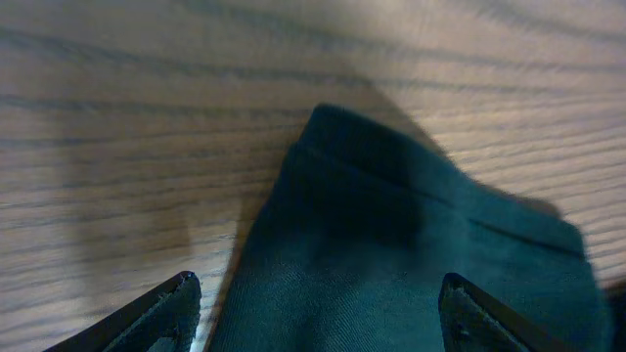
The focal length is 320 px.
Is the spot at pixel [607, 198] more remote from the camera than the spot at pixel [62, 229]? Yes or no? Yes
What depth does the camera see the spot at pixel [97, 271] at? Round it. About 10 centimetres
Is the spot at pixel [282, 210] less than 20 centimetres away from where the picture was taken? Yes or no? Yes
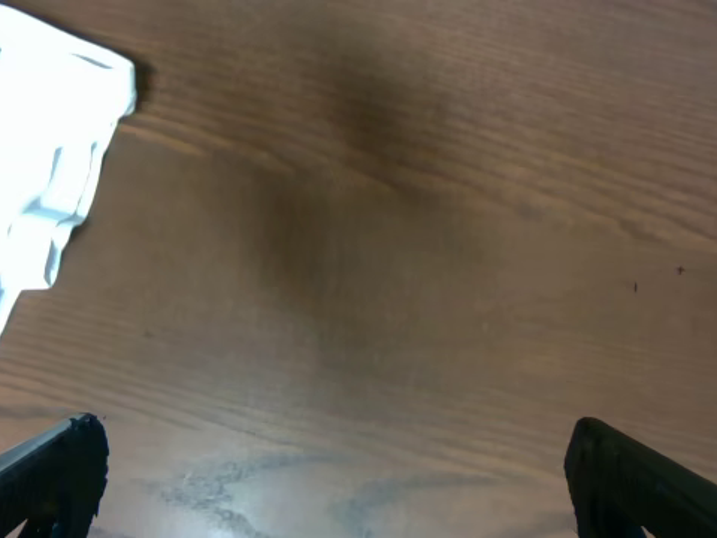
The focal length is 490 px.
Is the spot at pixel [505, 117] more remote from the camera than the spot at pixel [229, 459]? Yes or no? Yes
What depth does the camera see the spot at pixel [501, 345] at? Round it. About 34 centimetres
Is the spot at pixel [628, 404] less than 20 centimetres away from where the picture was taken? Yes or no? No
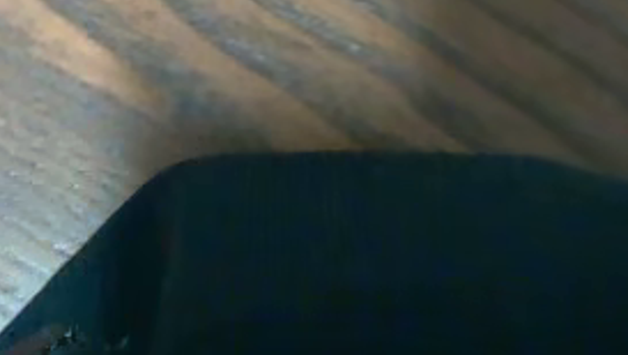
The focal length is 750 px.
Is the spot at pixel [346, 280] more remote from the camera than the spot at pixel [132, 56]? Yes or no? No
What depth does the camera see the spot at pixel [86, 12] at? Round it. About 14 centimetres
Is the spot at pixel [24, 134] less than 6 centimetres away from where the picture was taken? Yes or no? No
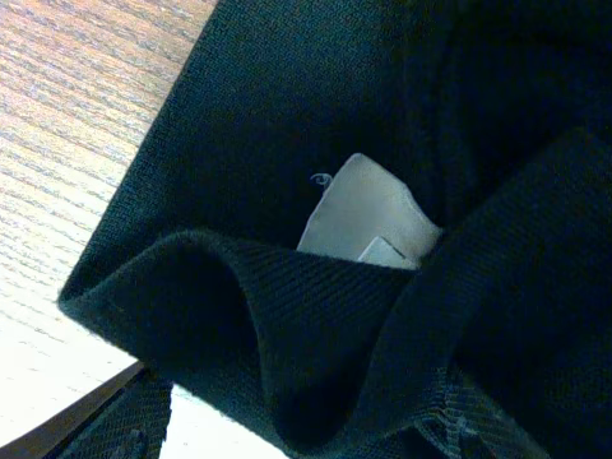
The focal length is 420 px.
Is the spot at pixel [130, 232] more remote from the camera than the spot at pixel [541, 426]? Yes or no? Yes
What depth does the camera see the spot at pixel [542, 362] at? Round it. About 9 centimetres
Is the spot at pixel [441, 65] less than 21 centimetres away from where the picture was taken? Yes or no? Yes
